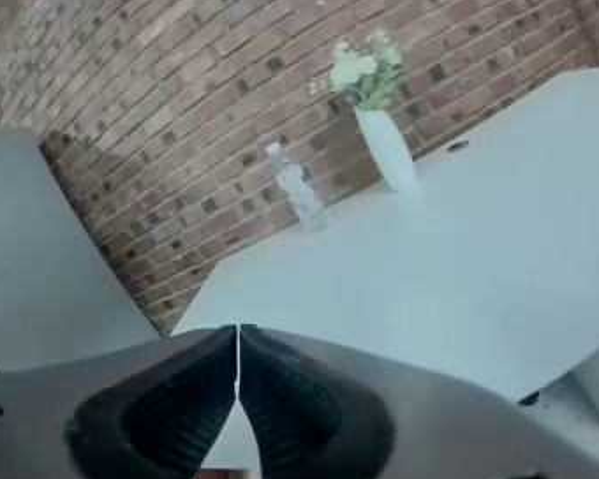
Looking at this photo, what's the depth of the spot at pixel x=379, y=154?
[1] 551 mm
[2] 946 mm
1
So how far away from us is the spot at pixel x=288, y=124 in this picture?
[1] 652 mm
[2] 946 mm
1
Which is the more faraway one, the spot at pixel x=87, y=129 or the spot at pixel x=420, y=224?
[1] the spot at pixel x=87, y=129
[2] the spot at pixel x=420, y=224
1
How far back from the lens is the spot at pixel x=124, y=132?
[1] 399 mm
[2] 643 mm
2
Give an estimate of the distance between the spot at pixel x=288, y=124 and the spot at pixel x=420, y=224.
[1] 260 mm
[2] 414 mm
2
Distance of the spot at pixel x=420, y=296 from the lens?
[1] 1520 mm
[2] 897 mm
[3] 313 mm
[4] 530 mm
3
